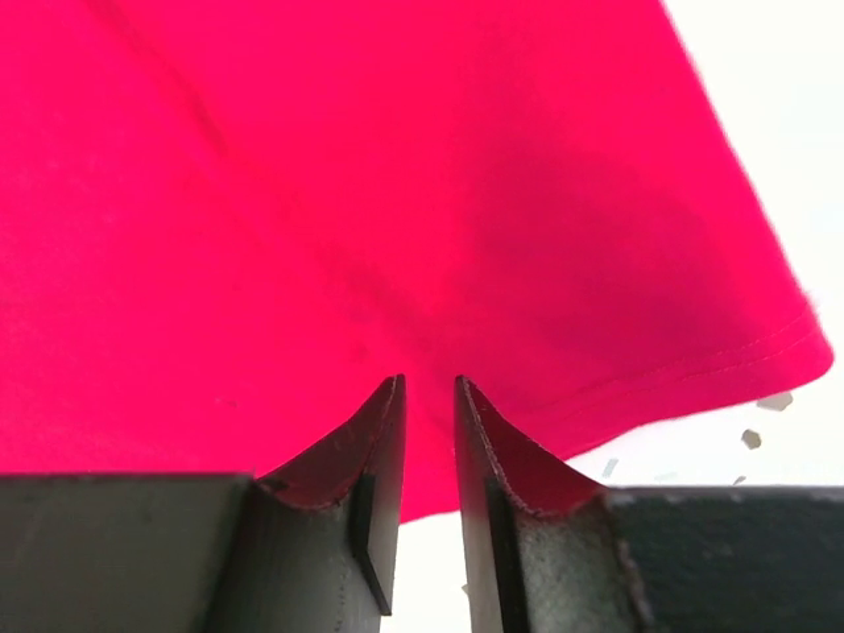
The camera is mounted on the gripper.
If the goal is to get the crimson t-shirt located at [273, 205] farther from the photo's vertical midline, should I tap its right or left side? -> Right.
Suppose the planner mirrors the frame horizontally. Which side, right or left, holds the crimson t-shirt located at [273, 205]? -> Right.
